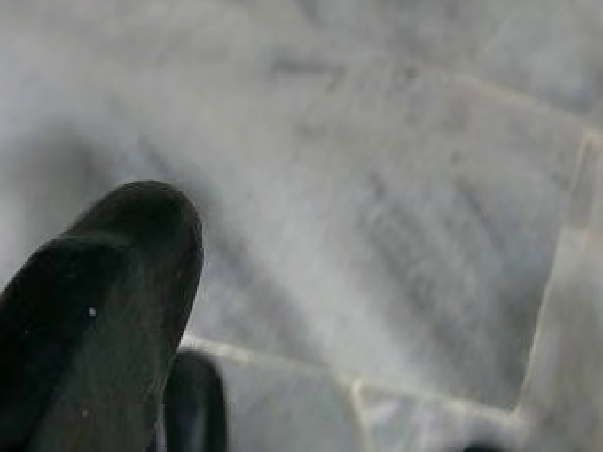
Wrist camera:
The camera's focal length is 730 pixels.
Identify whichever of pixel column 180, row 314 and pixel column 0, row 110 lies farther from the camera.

pixel column 0, row 110

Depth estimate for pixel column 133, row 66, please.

about 66.7 cm

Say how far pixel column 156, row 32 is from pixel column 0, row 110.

about 15.1 cm

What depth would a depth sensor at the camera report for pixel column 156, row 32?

about 67.5 cm

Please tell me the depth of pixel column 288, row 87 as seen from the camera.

about 69.5 cm

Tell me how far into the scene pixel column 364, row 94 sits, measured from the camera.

about 71.1 cm

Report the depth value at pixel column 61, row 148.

about 64.7 cm

